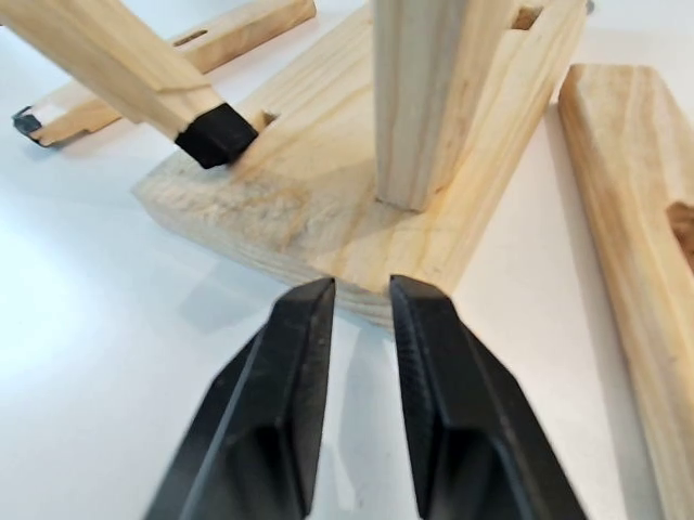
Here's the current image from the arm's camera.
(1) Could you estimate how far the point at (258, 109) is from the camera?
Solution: around 168 millimeters
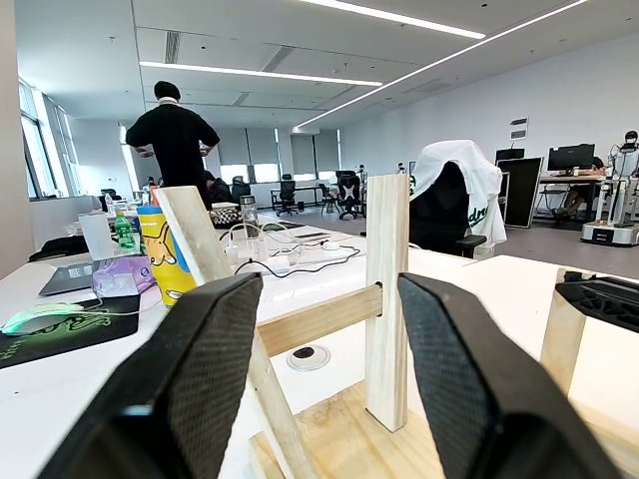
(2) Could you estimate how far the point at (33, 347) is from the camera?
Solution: around 496 millimeters
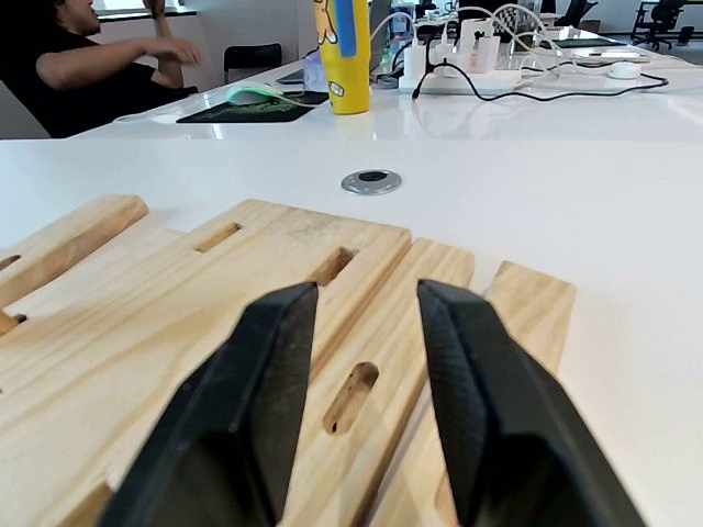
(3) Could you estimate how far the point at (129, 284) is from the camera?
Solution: around 179 millimeters
